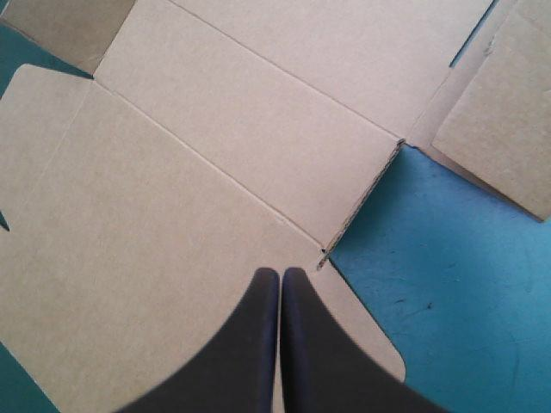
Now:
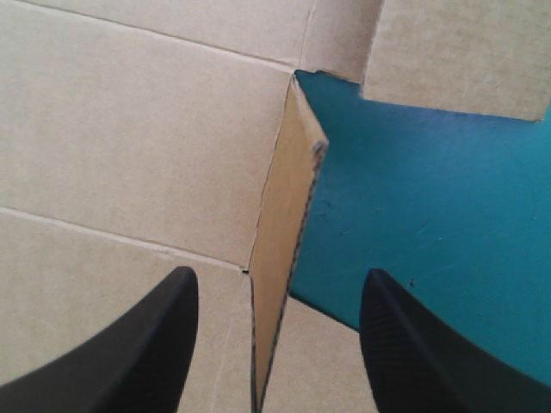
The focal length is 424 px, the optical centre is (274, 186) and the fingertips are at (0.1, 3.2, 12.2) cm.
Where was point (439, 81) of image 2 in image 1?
[475, 157]
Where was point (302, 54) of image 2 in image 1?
[409, 135]
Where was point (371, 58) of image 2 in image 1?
[443, 127]
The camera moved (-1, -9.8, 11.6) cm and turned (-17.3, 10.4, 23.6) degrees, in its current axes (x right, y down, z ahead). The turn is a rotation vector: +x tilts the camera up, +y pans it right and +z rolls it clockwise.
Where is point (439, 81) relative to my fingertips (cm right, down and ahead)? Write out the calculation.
Match in image 1: (475, 157)
Lens distortion: small
Corrected for the turn = (475, 157) rotated by (17.3, -10.4, -23.6) degrees = (348, -36)
Parallax in y = -36 - 81 = -117 px
Pixels from centre = -36 - 186 = -222 px
Depth = (focal length * move down - pixels from centre * move ahead) / parallax = (424 * (-9.8) - (-222) * 11.6) / (-117) = (-4155.2 - (-2575.2)) / (-117) = -1580 / (-117) = 13.5 cm
Right of the camera = (x - centre x) * depth / focal length = (439 - 274) * 13.5 / 424 = 5.3 cm
Down from the camera = (y - centre y) * depth / focal length = (81 - 186) * 13.5 / 424 = -3.3 cm
Offset = (right, down, depth) - fingertips = (5.3, -3.3, 13.5) - (0.1, 3.2, 12.2) = (5.2, -6.5, 1.3) cm
Is that point where the fingertips would close? no
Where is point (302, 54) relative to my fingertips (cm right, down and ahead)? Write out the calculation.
Match in image 1: (409, 135)
Lens distortion: small
Corrected for the turn = (409, 135) rotated by (17.3, -10.4, -23.6) degrees = (278, -36)
Parallax in y = -36 - 54 = -90 px
Pixels from centre = -36 - 186 = -222 px
Depth = (focal length * move down - pixels from centre * move ahead) / parallax = (424 * (-9.8) - (-222) * 11.6) / (-90) = (-4155.2 - (-2575.2)) / (-90) = -1580 / (-90) = 17.6 cm
Right of the camera = (x - centre x) * depth / focal length = (302 - 274) * 17.6 / 424 = 1.2 cm
Down from the camera = (y - centre y) * depth / focal length = (54 - 186) * 17.6 / 424 = -5.5 cm
Offset = (right, down, depth) - fingertips = (1.2, -5.5, 17.6) - (0.1, 3.2, 12.2) = (1.1, -8.7, 5.4) cm
Is that point where the fingertips would close? no
